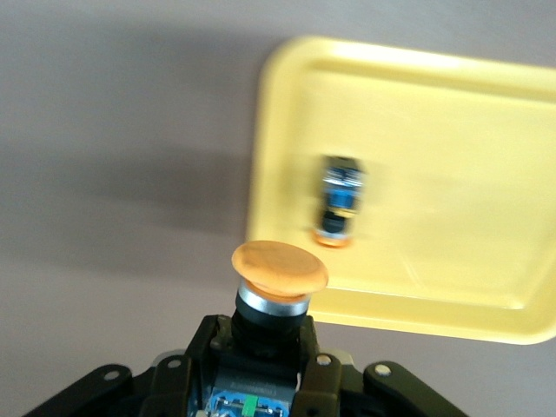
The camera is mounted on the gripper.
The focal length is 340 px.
Input: Which is nearest the camera out of the surface at (245, 198) and the orange-yellow cap near (279, 272)? Tell me briefly.
Output: The orange-yellow cap near (279, 272) sits closer.
Input: Guess how far the yellow tray near (452, 130) is from the lens. No need to be exact. Tell me briefly.
Output: Roughly 28 cm from the viewpoint.
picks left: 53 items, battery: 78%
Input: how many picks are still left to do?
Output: 53 items
Input: Let me know the depth of the surface at (89, 21). No need to be exact. Tell me briefly.
Output: Close to 25 cm.
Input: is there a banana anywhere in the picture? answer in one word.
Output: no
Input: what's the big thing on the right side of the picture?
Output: it's a shallow yellow tray with rounded corners.
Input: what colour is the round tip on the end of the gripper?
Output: the round tip is orange.
